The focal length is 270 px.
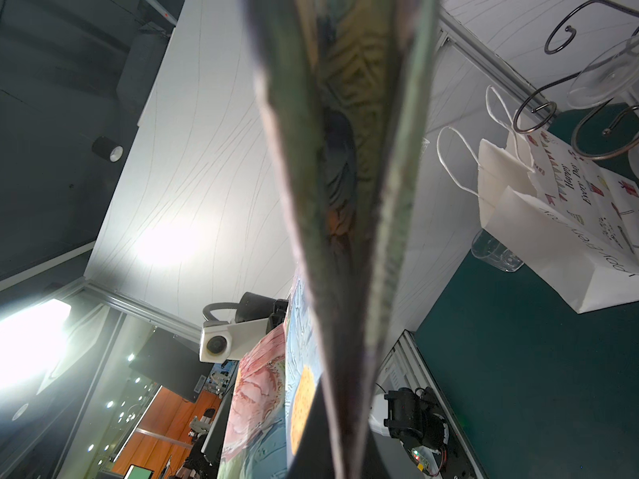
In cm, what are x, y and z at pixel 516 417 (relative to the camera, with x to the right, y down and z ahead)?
(35.6, 29.8, 47.2)

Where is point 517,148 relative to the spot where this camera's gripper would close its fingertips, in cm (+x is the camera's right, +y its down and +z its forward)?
(28.8, -17.5, 28.4)

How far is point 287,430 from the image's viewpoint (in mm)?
145

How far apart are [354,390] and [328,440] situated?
13 millimetres

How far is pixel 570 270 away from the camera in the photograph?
40.8 cm

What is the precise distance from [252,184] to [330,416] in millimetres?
704

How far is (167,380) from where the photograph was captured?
867mm

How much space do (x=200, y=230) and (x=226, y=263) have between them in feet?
0.356

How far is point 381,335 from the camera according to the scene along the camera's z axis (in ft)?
0.252

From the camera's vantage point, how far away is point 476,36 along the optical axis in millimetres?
632

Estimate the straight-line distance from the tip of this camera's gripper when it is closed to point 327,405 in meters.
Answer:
0.021

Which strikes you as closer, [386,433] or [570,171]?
[570,171]

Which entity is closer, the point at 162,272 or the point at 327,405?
the point at 327,405

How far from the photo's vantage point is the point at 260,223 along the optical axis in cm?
75.6

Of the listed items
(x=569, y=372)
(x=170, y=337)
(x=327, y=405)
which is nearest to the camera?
(x=327, y=405)

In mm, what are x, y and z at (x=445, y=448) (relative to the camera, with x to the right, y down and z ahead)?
(262, 404, 552)

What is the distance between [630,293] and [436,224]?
1.390ft

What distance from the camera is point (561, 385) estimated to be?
43.2 centimetres

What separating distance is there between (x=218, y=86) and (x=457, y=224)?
2.405 feet

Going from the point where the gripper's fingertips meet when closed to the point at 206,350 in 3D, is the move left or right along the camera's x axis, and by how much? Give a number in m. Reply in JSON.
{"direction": "left", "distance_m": 0.135}

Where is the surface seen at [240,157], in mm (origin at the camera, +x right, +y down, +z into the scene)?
(-204, -201, 711)

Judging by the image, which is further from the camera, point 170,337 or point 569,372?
point 170,337

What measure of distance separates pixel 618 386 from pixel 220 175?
0.854 metres

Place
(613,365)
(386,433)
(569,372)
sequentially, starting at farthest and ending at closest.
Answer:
(386,433) → (569,372) → (613,365)

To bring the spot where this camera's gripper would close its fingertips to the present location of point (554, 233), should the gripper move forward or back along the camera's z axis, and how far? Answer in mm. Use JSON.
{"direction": "forward", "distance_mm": 283}

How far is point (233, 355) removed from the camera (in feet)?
1.089

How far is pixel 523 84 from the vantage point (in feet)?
2.175
